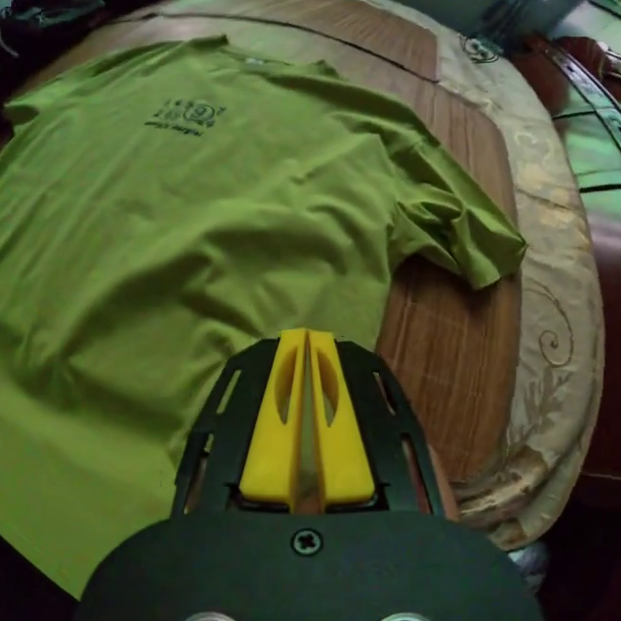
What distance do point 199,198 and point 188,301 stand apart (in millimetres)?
110

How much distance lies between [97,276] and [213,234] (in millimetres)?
117

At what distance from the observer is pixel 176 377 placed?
19.4cm

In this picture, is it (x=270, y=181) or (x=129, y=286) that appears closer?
(x=129, y=286)

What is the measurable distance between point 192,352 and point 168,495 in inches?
4.93

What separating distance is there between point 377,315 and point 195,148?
271mm

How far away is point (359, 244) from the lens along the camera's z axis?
0.252 m

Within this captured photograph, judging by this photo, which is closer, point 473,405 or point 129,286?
point 129,286

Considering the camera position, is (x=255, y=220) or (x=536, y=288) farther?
(x=536, y=288)

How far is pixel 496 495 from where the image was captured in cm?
22.9

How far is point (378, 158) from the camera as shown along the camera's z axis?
30.2 centimetres

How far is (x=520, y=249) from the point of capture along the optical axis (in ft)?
0.956

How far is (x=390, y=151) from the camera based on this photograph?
0.313 metres

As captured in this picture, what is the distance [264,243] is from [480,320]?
0.863 feet

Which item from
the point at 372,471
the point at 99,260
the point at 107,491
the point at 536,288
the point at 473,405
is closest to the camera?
the point at 372,471

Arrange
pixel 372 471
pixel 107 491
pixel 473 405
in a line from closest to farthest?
1. pixel 372 471
2. pixel 107 491
3. pixel 473 405

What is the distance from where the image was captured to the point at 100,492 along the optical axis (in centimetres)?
14.8

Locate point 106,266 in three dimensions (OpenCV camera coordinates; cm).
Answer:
(-18.8, -4.6, 20.0)

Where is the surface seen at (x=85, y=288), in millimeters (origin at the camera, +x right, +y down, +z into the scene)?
(-206, -27, 191)

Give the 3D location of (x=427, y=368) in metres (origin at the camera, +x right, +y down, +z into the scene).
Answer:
(0.121, 0.057, 0.249)

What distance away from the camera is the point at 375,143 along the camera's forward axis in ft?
1.014

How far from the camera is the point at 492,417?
248 millimetres

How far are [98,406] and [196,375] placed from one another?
0.322 feet
